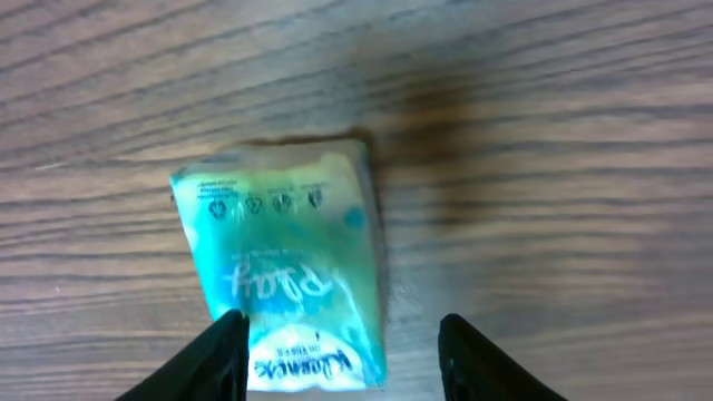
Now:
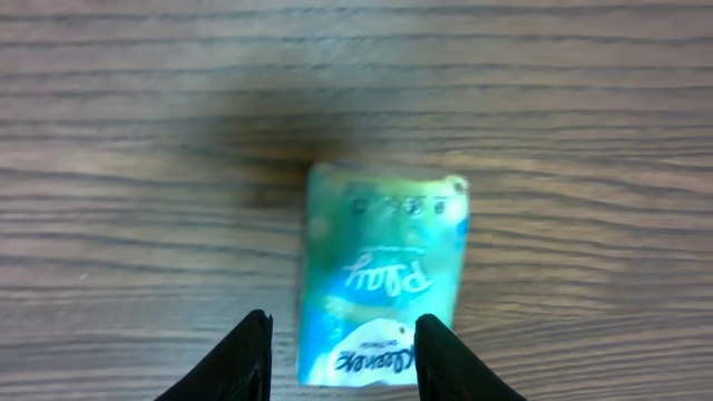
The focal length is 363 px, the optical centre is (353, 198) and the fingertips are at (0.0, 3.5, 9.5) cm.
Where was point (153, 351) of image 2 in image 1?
[132, 348]
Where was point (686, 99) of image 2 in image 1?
out of view
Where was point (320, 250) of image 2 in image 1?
[199, 260]
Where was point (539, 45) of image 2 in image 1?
out of view
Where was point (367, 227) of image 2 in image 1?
[233, 232]
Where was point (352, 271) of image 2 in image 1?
[233, 280]
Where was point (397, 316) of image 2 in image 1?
[308, 321]
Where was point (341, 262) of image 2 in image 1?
[219, 271]
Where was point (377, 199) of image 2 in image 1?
[238, 199]
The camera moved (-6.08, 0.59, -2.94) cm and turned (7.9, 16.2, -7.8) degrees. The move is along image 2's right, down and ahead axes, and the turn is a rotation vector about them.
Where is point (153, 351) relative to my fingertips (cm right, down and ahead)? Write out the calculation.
Match in image 1: (132, 348)
Lens distortion: small
Without the rotation = (132, 348) rotated by (-7.9, -16.2, 7.8) degrees = (-105, 413)
Shift in x = -105 − 153 = -258 px
Pixels from centre = -105 − 353 = -458 px
Depth = (focal length × move right − pixels from centre × move ahead) / shift = (363 × (-6.08) − (-458) × (-2.94)) / (-258) = (-2207.04 − 1346.52) / (-258) = -3553.56 / (-258) = 13.8 cm
Right of the camera = (x − centre x) × depth / focal length = (153 − 353) × 13.8 / 363 = -7.6 cm
Down from the camera = (y − centre y) × depth / focal length = (351 − 198) × 13.8 / 363 = 5.8 cm
Offset = (right, down, depth) − fingertips = (-7.6, 5.8, 13.8) − (0.0, 3.5, 9.5) = (-7.6, 2.3, 4.3) cm
Is that point where the fingertips would close? no
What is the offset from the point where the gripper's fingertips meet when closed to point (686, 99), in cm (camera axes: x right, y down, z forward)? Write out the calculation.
Match in image 1: out of view, so can't triangulate
Depth by eye ≈ 14.5 cm
Right of the camera ≈ 13.5 cm
Down from the camera ≈ -4.0 cm
Offset = (right, down, depth) − fingertips = (13.5, -4.0, 14.5) − (0.0, 3.5, 9.5) = (13.5, -7.5, 5.0) cm
Is that point where the fingertips would close? no
